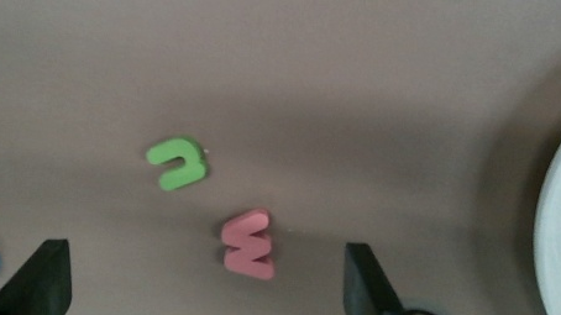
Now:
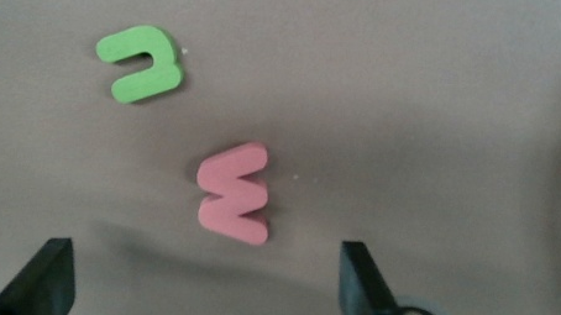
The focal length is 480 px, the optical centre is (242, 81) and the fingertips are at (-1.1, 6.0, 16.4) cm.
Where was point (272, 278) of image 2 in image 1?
[280, 302]
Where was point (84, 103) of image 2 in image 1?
[140, 191]
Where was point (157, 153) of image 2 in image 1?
[192, 222]
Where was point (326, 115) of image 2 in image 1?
[308, 186]
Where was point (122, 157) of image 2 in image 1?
[169, 226]
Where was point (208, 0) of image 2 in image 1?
[222, 115]
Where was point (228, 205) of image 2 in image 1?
[244, 254]
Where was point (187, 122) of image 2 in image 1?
[211, 199]
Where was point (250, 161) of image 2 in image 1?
[257, 223]
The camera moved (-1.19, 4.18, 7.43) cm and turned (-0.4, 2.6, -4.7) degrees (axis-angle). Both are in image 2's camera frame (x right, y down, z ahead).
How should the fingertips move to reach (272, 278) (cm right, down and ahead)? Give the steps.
Same point in image 1: (280, 302)
Lens distortion: small
Corrected for the turn = (280, 302) rotated by (0.4, -2.6, 4.7) degrees = (240, 299)
Parallax in x = 240 - 272 = -32 px
Pixels from centre = 240 - 242 = -2 px
Depth = (focal length * move right - pixels from centre * move ahead) / parallax = (480 * (-1.19) - (-2) * 7.43) / (-32) = (-571.2 - (-14.86)) / (-32) = -556.34 / (-32) = 17.4 cm
Right of the camera = (x - centre x) * depth / focal length = (272 - 242) * 17.4 / 480 = 1.1 cm
Down from the camera = (y - centre y) * depth / focal length = (278 - 81) * 17.4 / 480 = 7.1 cm
Offset = (right, down, depth) - fingertips = (1.1, 7.1, 17.4) - (-1.1, 6.0, 16.4) = (2.2, 1.1, 1.0) cm
Between the fingers? maybe
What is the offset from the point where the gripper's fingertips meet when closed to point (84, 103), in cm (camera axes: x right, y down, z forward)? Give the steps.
Same point in image 1: (140, 191)
Lens distortion: small
Corrected for the turn = (140, 191) rotated by (0.4, -2.6, 4.7) degrees = (109, 179)
Parallax in y = 179 - 103 = 76 px
Pixels from centre = 179 - 81 = 98 px
Depth = (focal length * move down - pixels from centre * move ahead) / parallax = (480 * 4.18 - 98 * 7.43) / 76 = (2006.4 - 728.14) / 76 = 1278.26 / 76 = 16.8 cm
Right of the camera = (x - centre x) * depth / focal length = (84 - 242) * 16.8 / 480 = -5.5 cm
Down from the camera = (y - centre y) * depth / focal length = (103 - 81) * 16.8 / 480 = 0.8 cm
Offset = (right, down, depth) - fingertips = (-5.5, 0.8, 16.8) - (-1.1, 6.0, 16.4) = (-4.4, -5.2, 0.4) cm
Between the fingers? no
